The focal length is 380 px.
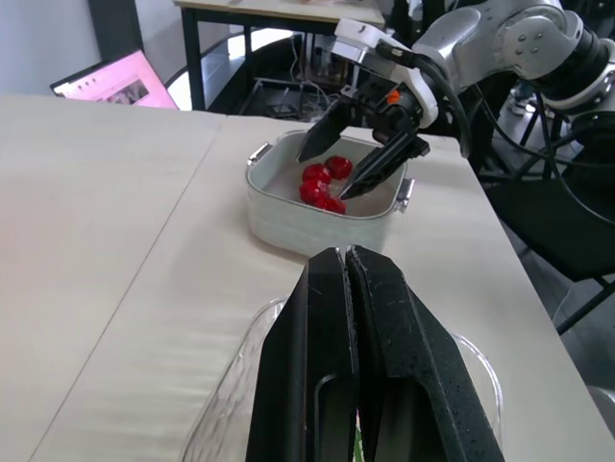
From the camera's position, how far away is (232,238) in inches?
15.73

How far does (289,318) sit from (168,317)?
0.28m

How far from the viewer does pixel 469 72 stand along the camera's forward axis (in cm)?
30.9

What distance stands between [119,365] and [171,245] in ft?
0.44

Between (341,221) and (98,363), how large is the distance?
8.49 inches

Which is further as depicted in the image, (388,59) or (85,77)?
(85,77)

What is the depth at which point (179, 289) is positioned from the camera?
1.123 feet

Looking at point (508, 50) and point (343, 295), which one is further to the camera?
point (508, 50)

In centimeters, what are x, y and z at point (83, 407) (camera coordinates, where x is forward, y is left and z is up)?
(25.5, 15.5, -12.1)

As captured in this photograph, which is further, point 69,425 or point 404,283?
point 69,425

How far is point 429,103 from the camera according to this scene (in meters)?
0.29

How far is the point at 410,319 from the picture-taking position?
0.07 m

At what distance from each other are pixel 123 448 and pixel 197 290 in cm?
13.6

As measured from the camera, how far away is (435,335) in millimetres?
65

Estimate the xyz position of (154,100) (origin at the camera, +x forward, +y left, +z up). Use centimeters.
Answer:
(97.7, 40.5, 33.4)

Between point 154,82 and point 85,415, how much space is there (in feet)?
3.07

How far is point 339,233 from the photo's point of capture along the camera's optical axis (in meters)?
0.32

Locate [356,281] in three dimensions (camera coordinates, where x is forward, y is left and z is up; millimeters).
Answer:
(76, -9, -10)

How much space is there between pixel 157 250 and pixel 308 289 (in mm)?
343

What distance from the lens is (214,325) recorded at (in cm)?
31.5

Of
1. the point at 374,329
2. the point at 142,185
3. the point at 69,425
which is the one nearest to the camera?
the point at 374,329

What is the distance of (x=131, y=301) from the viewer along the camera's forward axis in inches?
12.90

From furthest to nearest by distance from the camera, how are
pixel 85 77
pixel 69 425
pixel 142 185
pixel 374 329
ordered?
pixel 85 77
pixel 142 185
pixel 69 425
pixel 374 329
